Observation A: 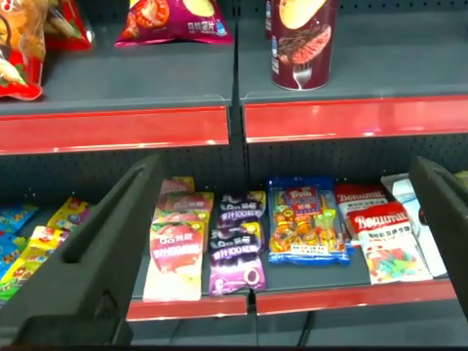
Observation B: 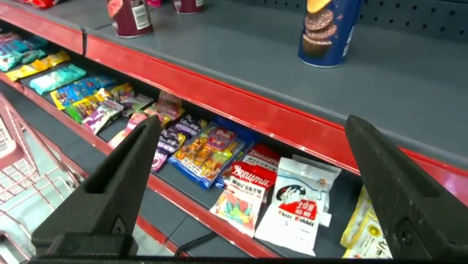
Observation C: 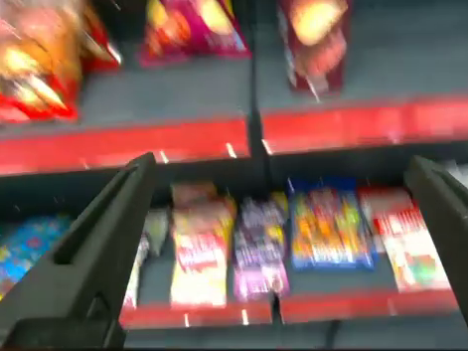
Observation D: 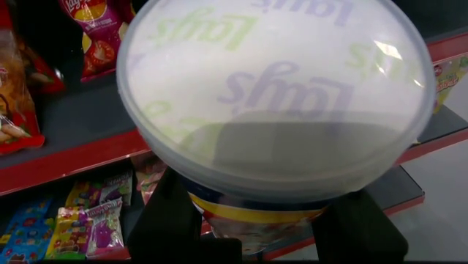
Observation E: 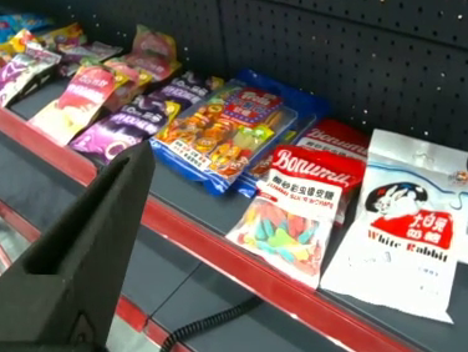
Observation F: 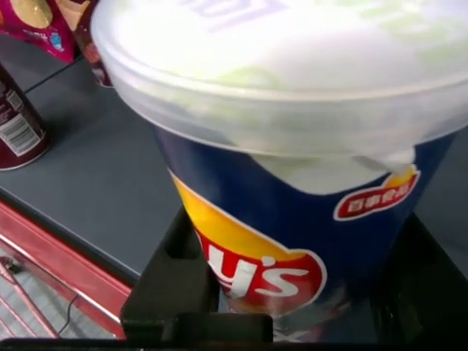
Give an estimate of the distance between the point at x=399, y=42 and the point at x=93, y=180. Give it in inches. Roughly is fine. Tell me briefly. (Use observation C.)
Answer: It's about 28 inches.
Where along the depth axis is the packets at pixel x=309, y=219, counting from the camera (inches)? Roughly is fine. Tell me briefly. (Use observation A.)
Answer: It's roughly 27 inches from the lens.
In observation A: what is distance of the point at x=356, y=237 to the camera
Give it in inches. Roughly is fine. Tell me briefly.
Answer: Approximately 25 inches.
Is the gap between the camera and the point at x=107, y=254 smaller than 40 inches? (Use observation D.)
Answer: yes
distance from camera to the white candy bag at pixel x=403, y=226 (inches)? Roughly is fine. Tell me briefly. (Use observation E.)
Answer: 18 inches from the camera.
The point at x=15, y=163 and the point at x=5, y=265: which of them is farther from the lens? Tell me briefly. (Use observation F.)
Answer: The point at x=5, y=265, by depth.
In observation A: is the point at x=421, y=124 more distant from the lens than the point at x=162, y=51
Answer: no
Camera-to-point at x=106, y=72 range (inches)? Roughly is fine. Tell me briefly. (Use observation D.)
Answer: Somewhere near 19 inches.
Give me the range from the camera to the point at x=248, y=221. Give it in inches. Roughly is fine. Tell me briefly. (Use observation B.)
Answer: Approximately 23 inches.
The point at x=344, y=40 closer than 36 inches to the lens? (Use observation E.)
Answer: yes
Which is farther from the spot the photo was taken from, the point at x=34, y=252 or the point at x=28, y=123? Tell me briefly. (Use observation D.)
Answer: That's the point at x=34, y=252.
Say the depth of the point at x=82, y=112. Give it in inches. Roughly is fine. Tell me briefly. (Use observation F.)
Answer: Maybe 14 inches.
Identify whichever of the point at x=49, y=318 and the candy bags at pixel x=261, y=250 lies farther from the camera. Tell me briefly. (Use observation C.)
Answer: The candy bags at pixel x=261, y=250, it's more distant.
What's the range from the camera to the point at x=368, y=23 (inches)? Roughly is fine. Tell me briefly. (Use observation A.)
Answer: Roughly 20 inches from the viewpoint.
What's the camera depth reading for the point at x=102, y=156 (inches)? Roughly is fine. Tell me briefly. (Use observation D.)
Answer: It's about 14 inches away.
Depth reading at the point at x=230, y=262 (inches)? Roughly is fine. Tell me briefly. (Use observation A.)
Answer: The camera is 25 inches from the point at x=230, y=262.
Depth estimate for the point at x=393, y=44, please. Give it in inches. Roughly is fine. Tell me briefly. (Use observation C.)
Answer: The camera is 17 inches from the point at x=393, y=44.
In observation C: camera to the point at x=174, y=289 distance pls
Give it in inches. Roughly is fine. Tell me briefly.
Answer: 26 inches from the camera.
